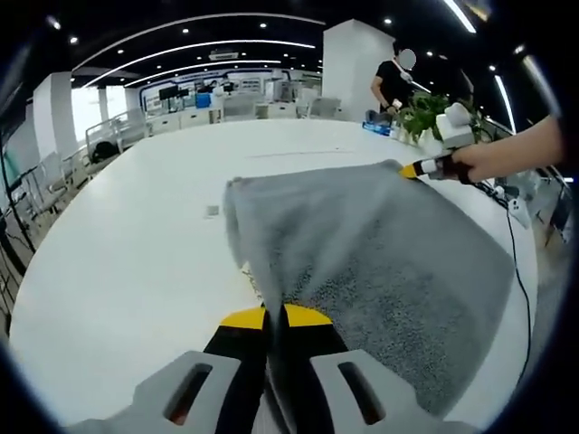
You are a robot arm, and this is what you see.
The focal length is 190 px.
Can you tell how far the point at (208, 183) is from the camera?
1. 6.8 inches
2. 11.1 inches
2. 11.1 inches
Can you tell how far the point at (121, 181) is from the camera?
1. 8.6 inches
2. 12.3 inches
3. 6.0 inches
2. 12.3 inches
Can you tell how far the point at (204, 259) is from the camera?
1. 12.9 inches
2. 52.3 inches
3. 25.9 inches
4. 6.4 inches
4. 6.4 inches
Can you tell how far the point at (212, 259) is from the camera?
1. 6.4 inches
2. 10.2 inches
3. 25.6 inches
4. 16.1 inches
1. 6.4 inches
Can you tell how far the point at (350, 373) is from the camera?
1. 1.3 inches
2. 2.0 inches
2. 2.0 inches
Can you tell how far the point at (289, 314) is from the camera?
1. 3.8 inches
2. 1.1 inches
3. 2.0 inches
1. 3.8 inches
